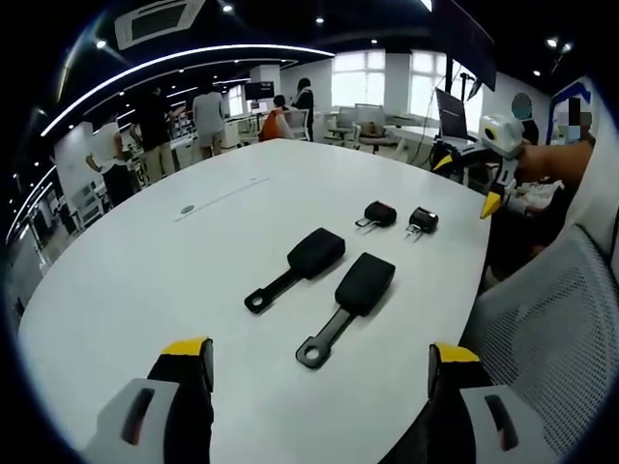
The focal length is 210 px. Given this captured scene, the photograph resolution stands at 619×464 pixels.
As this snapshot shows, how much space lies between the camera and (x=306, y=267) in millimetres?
262

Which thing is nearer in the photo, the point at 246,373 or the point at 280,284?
the point at 246,373

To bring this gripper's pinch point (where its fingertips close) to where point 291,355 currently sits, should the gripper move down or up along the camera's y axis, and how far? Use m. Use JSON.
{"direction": "down", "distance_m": 0.053}

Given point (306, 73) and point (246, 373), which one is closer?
point (246, 373)

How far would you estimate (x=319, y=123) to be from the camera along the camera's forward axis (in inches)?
142.22

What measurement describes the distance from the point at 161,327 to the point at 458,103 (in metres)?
1.449

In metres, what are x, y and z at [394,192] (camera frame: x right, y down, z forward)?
(0.189, -0.129, 0.467)

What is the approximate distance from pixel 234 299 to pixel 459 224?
1.478ft

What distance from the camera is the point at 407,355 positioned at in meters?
0.179

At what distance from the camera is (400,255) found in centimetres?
29.8

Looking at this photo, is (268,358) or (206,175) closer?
(268,358)

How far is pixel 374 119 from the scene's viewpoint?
3070 mm

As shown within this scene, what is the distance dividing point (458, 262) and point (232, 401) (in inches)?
14.40

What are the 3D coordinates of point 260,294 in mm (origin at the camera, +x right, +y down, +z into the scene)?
(-69, 60, 238)

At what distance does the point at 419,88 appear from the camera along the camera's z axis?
2843mm

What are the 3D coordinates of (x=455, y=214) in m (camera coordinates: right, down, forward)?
(0.327, -0.074, 0.403)

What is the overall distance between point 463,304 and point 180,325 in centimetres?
37.4

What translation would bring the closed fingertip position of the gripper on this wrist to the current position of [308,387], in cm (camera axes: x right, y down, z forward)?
(-1.2, 7.4, 4.2)

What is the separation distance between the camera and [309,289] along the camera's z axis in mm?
254

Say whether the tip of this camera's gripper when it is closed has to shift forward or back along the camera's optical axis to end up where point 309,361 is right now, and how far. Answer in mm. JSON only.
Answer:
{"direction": "forward", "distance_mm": 60}

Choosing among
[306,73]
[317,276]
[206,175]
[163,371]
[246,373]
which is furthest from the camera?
[306,73]

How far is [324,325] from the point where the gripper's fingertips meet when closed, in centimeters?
10.3

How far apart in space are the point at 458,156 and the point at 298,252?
34.3 cm

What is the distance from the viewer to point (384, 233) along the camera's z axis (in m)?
0.340

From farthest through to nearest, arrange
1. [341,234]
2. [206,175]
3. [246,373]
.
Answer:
[206,175] > [341,234] > [246,373]

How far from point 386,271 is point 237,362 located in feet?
0.651

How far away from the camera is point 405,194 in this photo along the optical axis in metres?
0.464
